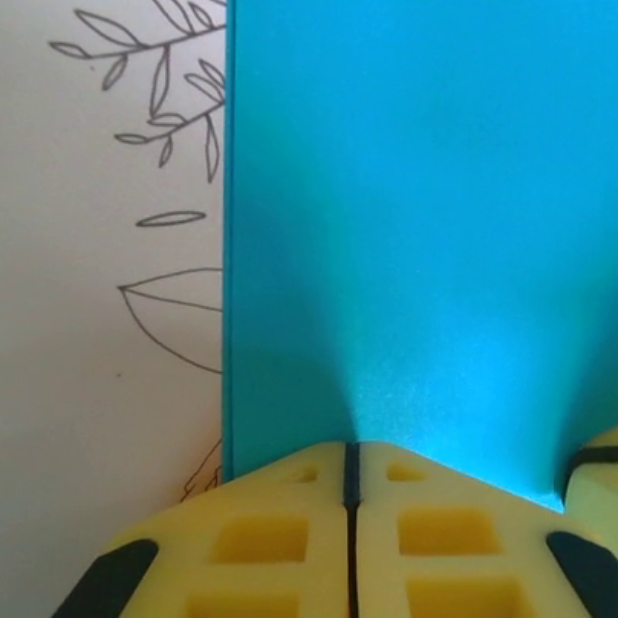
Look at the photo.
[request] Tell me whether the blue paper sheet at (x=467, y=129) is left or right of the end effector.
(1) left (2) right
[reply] 2
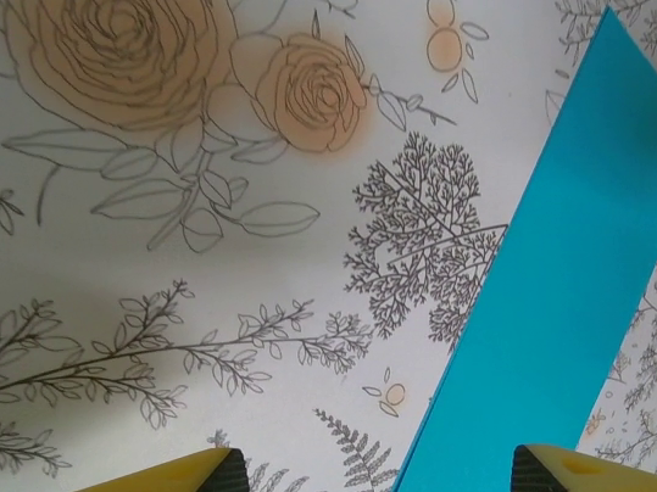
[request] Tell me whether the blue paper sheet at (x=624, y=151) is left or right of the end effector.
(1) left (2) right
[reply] 2
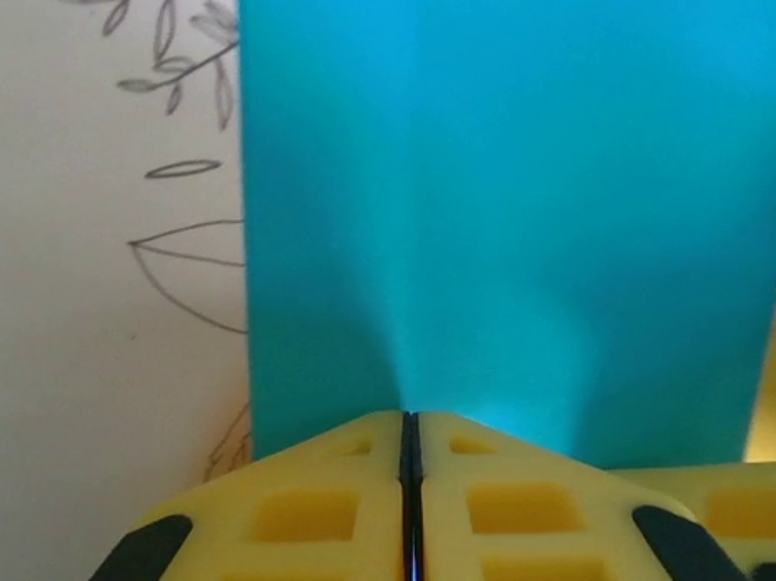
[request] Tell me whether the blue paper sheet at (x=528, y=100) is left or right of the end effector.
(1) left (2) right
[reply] 2
